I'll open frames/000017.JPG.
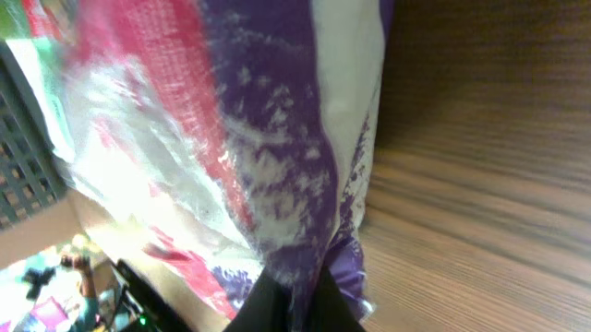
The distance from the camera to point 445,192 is 9.8 centimeters.
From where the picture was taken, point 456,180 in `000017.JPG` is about 9.4 centimeters away.
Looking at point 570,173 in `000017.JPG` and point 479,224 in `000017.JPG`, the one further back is point 479,224 in `000017.JPG`.
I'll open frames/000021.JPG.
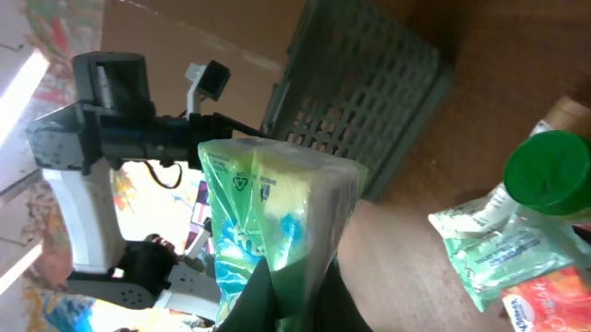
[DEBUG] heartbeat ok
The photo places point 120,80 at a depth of 32.5 centimeters.
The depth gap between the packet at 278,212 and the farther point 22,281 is 249.9 centimeters.
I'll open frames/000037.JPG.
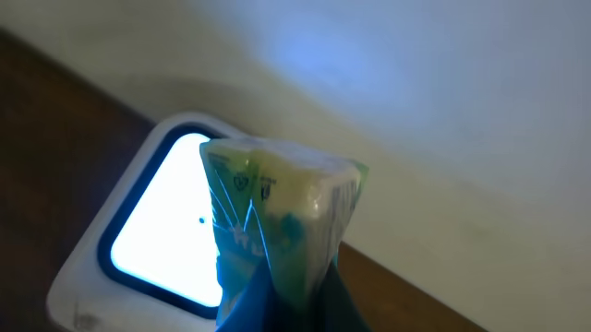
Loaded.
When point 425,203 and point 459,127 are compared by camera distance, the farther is point 425,203.
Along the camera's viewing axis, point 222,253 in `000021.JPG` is 10.7 centimeters out.
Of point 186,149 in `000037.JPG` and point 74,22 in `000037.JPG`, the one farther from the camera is point 74,22 in `000037.JPG`.
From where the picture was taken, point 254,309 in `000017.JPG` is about 6.3 centimeters away.
